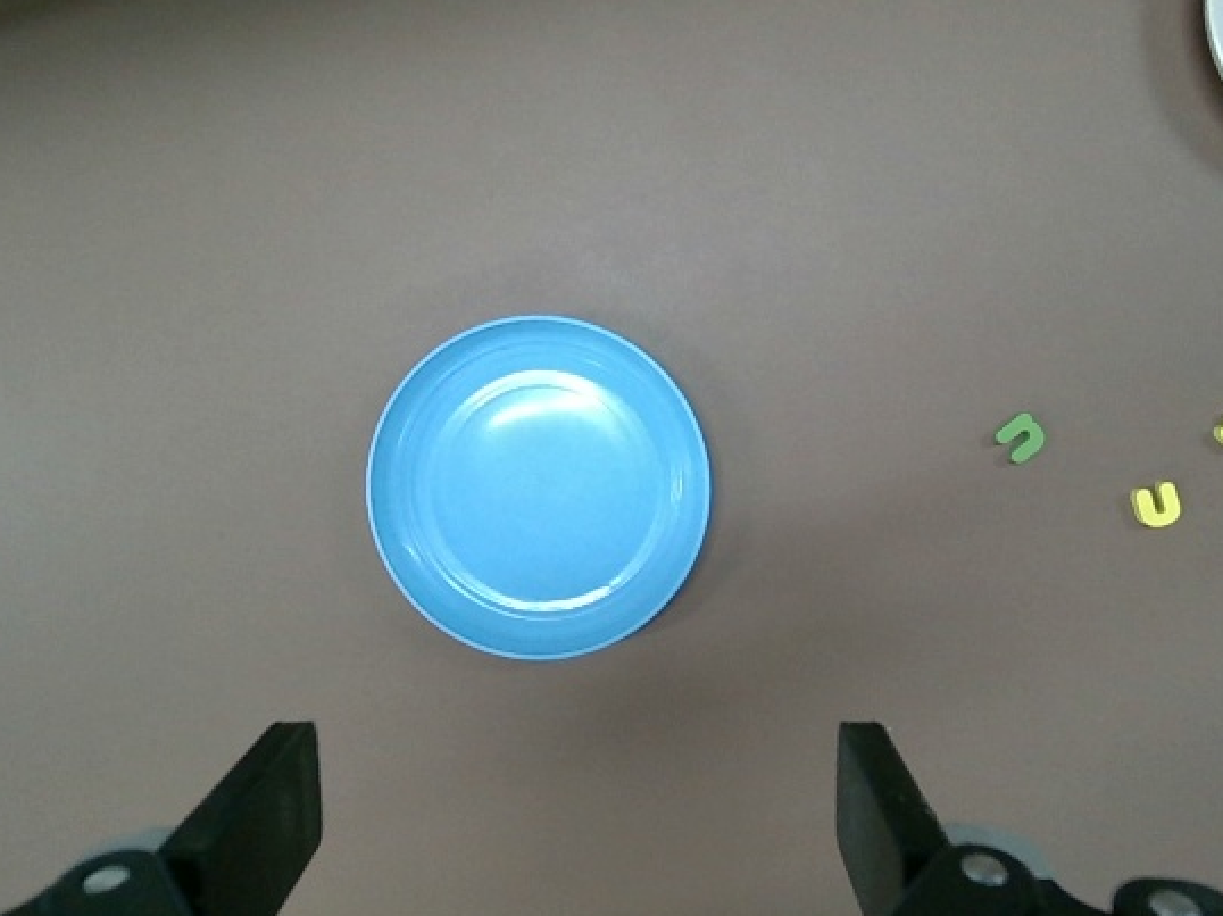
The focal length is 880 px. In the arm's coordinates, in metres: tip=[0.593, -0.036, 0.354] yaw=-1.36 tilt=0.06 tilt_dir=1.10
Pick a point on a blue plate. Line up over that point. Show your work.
Blue plate: pixel (535, 460)
Going straight down, the gripper lands at: (650, 484)
Gap right in the image ≈ -0.067 m
Gap up in the image ≈ 0.014 m
Image right, in the arm's axes = (cos(yaw), sin(yaw)) = (cos(-1.36), sin(-1.36)) = (0.209, -0.978)
Image up, in the arm's axes = (-sin(yaw), cos(yaw)) = (0.978, 0.209)
Move = gap right × image right + gap up × image up = -0.067 × (0.209, -0.978) + 0.014 × (0.978, 0.209) = (0.000, 0.068) m
Target = tip + move = (0.593, -0.036) + (0.000, 0.068) = (0.593, 0.032) m
Length of the move = √(0.000² + 0.068²) = 0.068 m
Lined up before moving (within 0.02 m)? 0.068 ≥ 0.02, so no
